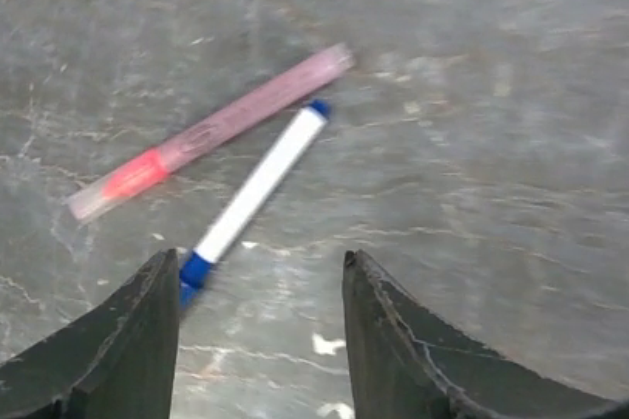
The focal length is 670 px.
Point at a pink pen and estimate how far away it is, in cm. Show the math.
Location: (314, 71)
Opposite edges: (72, 212), (349, 53)
Apparent span = sqrt((349 - 72)^2 + (212 - 53)^2) = 319 px
True span: about 12.0 cm
Distance = focal length * true span / apparent span = 670 * 12.0 / 319 = 25.2 cm
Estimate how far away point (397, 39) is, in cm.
24.8
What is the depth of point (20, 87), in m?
0.275
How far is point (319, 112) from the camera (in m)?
0.246
